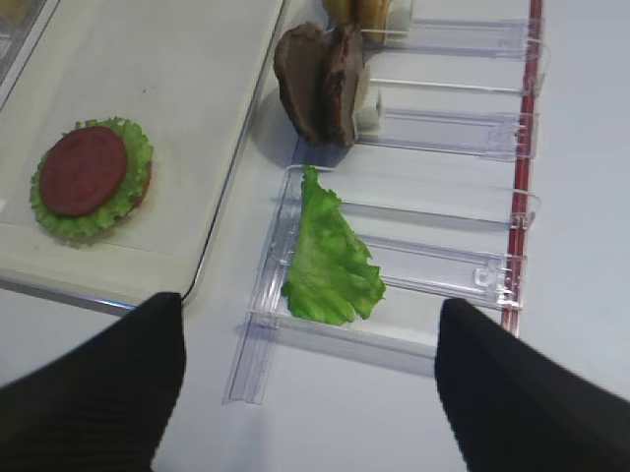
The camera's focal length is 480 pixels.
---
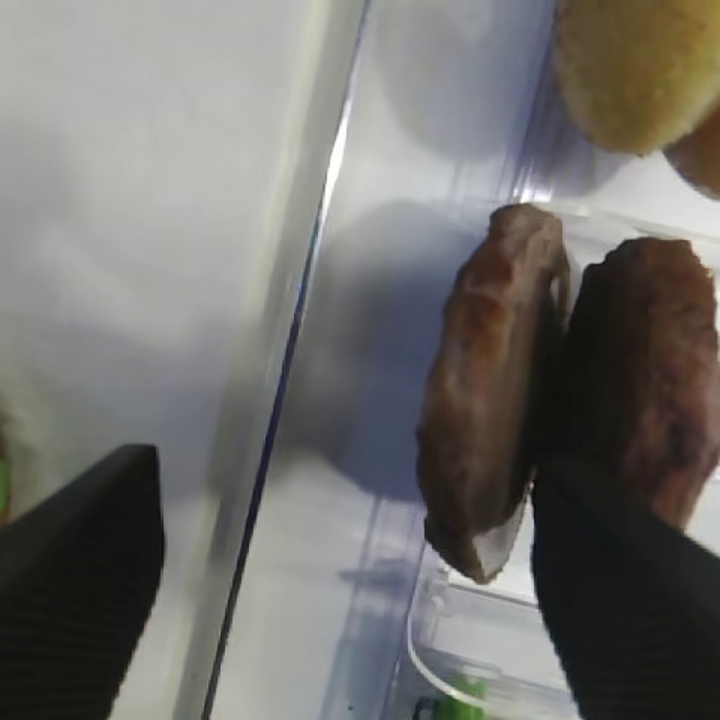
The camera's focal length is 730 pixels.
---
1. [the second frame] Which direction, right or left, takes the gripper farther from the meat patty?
left
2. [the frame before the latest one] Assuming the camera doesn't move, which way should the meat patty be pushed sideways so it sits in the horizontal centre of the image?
right
